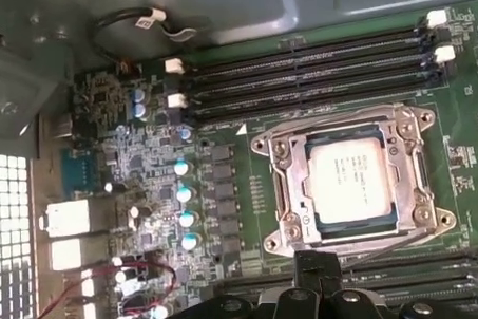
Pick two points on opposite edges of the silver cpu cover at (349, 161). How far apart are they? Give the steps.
Physical size ≈ 7.5 cm
Edges: (342, 113), (362, 251)
Apparent size = sqrt((362 - 342)^2 + (251 - 113)^2) = 139 px
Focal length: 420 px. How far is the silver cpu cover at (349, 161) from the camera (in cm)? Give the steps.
Distance from the camera = focal length * physical size / apparent size = 420 * 7.5 / 139 = 22.7 cm
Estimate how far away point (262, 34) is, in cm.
24.6
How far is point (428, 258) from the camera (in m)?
0.214
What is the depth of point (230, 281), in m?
0.227
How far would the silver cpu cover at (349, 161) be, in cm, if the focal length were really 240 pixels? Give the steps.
Distance from the camera = focal length * physical size / apparent size = 240 * 7.5 / 139 = 12.9 cm
